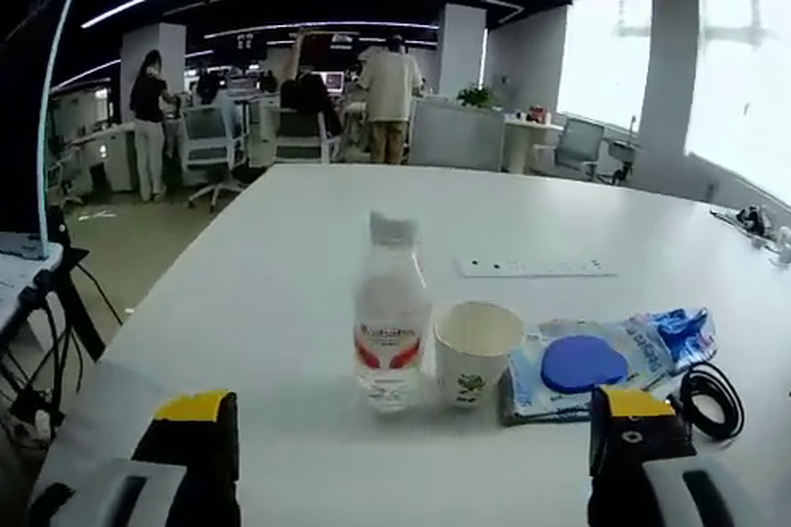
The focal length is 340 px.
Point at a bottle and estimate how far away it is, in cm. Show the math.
Position in the image: (391, 316)
Endpoints: (356, 309), (428, 316)
Apparent size = sqrt((428 - 356)^2 + (316 - 309)^2) = 72 px
Real size: about 4.9 cm
Depth = focal length * real size / apparent size = 340 * 4.9 / 72 = 23.1 cm
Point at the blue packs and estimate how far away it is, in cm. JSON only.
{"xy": [596, 361], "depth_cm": 31.1}
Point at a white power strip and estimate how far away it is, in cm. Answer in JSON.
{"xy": [534, 265], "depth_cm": 51.5}
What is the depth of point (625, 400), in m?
0.08
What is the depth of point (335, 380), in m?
0.29
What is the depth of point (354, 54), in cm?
292.5
